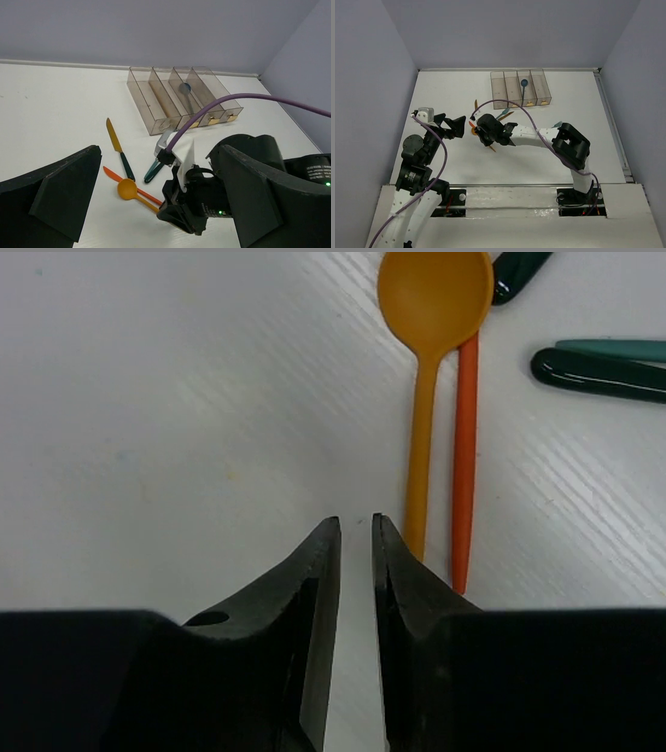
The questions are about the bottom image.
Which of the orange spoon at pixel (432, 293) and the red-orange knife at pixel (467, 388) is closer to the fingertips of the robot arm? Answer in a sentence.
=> It's the red-orange knife.
